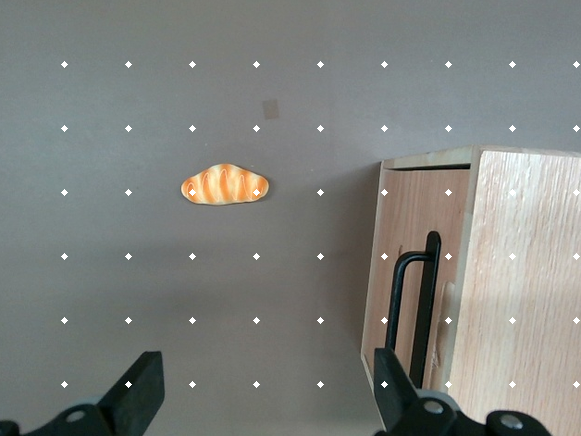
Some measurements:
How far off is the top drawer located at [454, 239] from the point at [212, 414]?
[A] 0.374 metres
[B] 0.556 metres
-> B
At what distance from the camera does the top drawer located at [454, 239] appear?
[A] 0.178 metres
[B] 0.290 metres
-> B
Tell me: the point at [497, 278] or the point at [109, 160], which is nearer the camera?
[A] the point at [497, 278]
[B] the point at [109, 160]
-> A
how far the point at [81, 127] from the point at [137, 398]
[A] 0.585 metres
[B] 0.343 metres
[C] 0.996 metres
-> A
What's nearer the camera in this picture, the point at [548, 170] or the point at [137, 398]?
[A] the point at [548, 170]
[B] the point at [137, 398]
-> B
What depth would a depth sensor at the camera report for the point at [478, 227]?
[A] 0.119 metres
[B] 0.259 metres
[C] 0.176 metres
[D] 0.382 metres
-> B
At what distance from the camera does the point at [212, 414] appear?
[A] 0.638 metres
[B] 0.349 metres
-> A
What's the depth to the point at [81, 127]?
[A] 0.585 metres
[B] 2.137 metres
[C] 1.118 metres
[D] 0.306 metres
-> A
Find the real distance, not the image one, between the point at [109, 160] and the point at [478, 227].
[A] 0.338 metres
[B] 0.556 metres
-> B
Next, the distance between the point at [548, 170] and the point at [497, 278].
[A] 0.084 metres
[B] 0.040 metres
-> A
